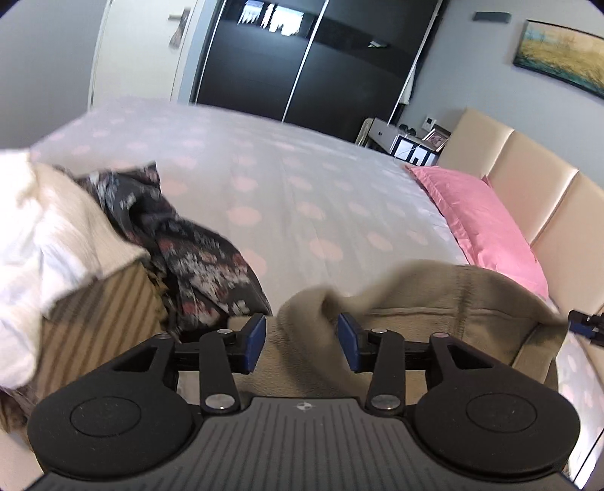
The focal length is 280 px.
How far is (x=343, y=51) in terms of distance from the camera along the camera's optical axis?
1.818m

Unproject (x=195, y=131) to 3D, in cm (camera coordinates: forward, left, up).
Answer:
(87.5, 37.9, 42.6)

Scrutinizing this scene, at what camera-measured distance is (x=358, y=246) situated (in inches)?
24.75

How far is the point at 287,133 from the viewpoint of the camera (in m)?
1.179

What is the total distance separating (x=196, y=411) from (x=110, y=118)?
3.725 ft

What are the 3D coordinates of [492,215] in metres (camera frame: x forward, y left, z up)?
(0.914, -0.734, 0.145)

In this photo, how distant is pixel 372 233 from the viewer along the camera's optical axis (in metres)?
0.702

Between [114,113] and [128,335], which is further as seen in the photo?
[114,113]

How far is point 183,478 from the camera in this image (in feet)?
0.115

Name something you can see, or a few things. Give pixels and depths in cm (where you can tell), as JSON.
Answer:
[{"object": "dark floral garment", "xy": [189, 257], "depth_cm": 30.0}, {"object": "cream knit", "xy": [63, 227], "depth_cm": 16.1}, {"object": "beige fleece garment", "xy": [433, 297]}]

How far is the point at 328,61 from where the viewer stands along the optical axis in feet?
6.129

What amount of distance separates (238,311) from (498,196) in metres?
1.465

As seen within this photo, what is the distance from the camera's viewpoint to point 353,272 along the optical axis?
545mm

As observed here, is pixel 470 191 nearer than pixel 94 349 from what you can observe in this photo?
No

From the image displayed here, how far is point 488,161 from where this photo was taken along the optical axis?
1264 mm

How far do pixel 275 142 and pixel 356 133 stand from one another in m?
1.514

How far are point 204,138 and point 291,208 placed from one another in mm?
448

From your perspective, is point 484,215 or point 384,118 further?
point 384,118
